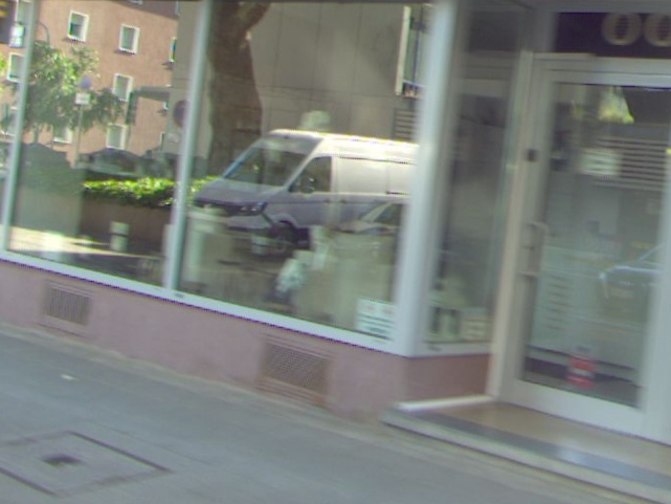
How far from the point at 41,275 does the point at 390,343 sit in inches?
137

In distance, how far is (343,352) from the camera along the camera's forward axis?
6228 millimetres

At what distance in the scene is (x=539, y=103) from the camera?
20.8ft

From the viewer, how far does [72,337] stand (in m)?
8.14

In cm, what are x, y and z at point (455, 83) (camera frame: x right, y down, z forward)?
(68, -92, 586)

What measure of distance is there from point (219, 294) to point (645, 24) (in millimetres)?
3704

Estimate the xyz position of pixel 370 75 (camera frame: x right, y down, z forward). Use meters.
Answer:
(0.39, -1.81, 11.24)

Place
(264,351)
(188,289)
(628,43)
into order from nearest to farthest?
(628,43)
(264,351)
(188,289)

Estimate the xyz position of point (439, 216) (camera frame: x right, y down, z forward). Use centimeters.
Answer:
(59, -19, 591)

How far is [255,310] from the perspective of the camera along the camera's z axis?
269 inches

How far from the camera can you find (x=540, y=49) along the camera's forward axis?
250 inches

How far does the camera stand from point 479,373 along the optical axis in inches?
251

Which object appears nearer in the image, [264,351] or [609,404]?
[264,351]

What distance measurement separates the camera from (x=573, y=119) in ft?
33.0

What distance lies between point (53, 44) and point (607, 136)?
466cm

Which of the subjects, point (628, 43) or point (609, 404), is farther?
point (609, 404)

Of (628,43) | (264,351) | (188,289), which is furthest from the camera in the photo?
(188,289)

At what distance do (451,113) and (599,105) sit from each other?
12.9 ft

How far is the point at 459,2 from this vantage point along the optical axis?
583cm

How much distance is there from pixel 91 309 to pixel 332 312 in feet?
6.27

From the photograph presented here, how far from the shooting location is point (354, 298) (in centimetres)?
702

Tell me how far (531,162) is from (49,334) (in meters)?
3.94
